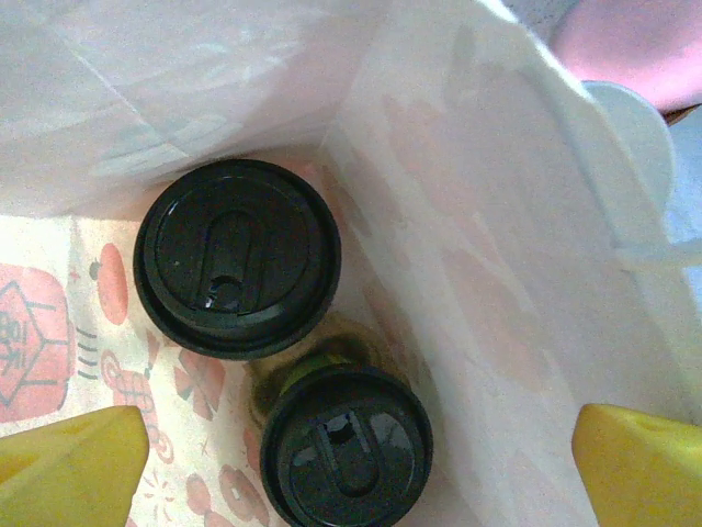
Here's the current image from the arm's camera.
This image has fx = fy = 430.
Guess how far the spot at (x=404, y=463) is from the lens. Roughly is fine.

21 cm

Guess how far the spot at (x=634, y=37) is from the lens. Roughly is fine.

25 cm

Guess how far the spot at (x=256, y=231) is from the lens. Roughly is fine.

17 cm

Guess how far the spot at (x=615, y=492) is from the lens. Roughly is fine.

8 cm

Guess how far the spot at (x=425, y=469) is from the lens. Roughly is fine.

21 cm

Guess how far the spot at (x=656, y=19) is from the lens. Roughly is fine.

23 cm

